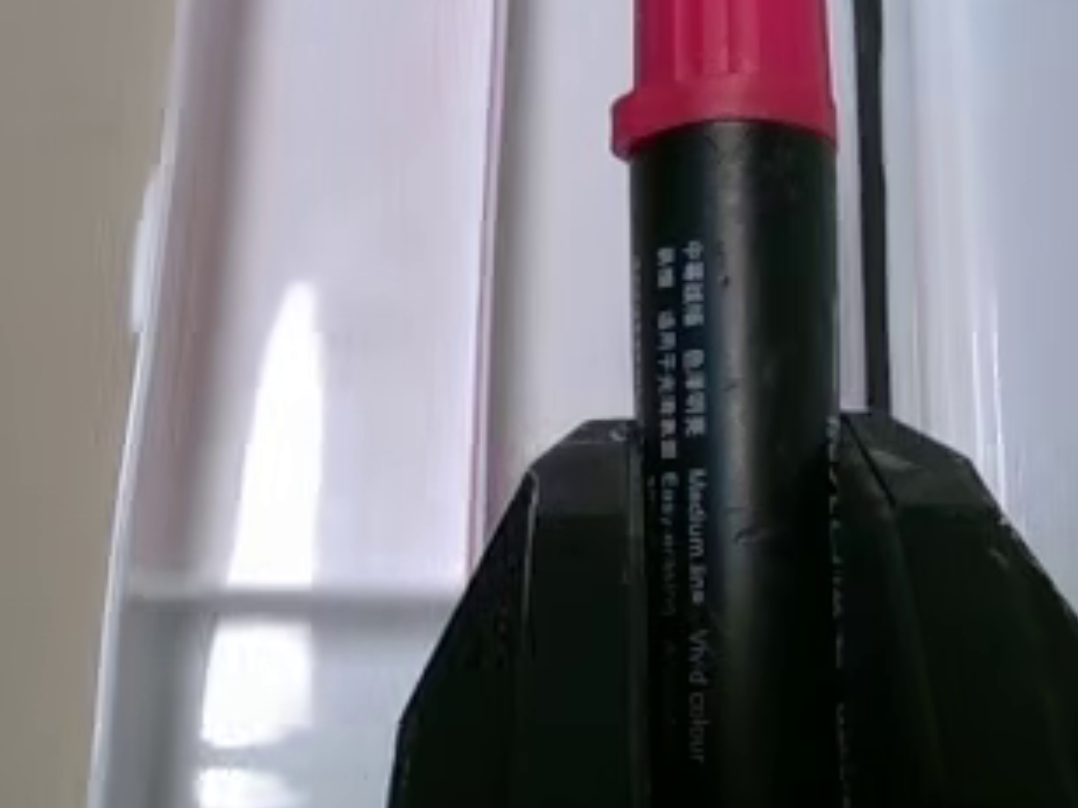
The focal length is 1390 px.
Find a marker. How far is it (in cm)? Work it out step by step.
Location: (729, 106)
Edges: (643, 442), (829, 441)
Span in pixels = sqrt((829 - 643)^2 + (442 - 441)^2) = 186 px
Physical span: about 1.5 cm
Distance from the camera = focal length * physical span / span in pixels = 1390 * 1.5 / 186 = 11.2 cm
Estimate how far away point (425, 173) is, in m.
0.176
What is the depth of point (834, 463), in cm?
11.2
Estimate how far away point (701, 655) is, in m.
0.108
